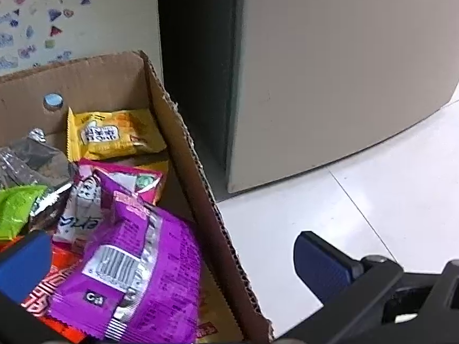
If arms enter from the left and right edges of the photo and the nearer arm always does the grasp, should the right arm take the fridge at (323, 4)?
yes

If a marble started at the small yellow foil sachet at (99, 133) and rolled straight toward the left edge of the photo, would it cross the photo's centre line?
no

